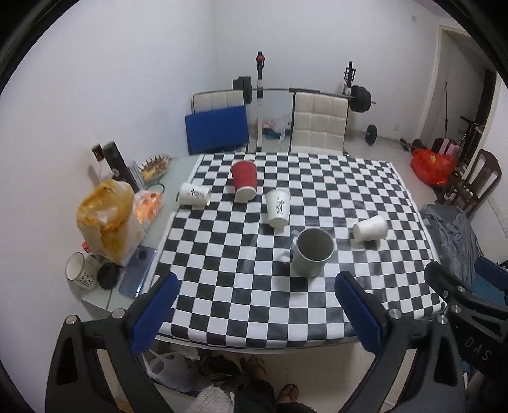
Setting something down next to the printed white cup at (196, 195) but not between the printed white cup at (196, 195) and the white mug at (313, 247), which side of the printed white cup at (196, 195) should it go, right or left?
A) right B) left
B) left
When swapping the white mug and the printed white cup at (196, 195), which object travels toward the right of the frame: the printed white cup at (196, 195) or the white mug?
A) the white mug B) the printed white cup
B) the printed white cup
